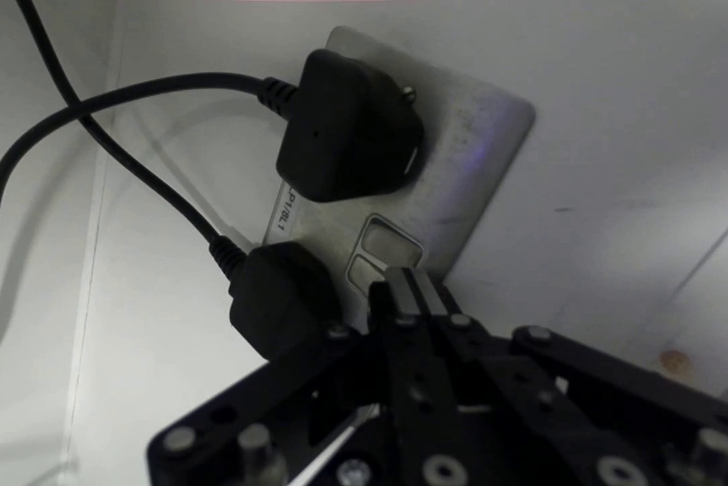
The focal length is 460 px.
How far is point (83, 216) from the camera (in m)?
0.335
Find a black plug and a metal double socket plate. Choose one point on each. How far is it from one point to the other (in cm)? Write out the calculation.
Black plug: at (284, 309), depth ≈ 18.8 cm
Metal double socket plate: at (404, 228), depth ≈ 17.2 cm
Gap in the image plane ≈ 5.6 cm
Depth gap = 18.8 - 17.2 = 1.6 cm
Distance = sqrt(gap in the image plane^2 + depth gap^2) = sqrt(5.6^2 + 1.6^2) = 5.8 cm
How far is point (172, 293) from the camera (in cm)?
29.4
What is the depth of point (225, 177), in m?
0.238
